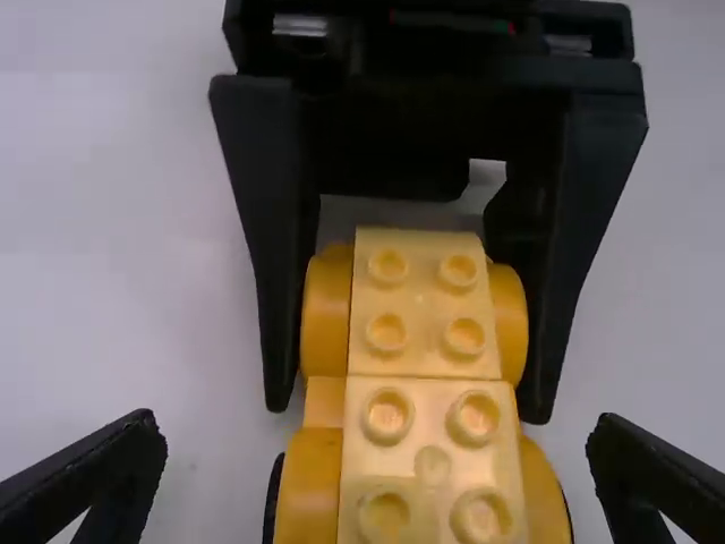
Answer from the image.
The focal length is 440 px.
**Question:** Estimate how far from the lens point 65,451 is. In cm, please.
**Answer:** 7.2 centimetres

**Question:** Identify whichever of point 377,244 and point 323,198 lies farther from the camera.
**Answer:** point 323,198

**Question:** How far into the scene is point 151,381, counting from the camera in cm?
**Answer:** 13.1 centimetres

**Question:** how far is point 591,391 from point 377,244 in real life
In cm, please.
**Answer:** 8.2 centimetres

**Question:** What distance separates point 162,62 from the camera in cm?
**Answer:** 22.3 centimetres

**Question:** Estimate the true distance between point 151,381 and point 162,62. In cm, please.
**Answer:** 17.2 centimetres

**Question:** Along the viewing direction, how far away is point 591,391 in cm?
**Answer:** 13.3 centimetres

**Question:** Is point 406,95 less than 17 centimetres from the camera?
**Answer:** yep

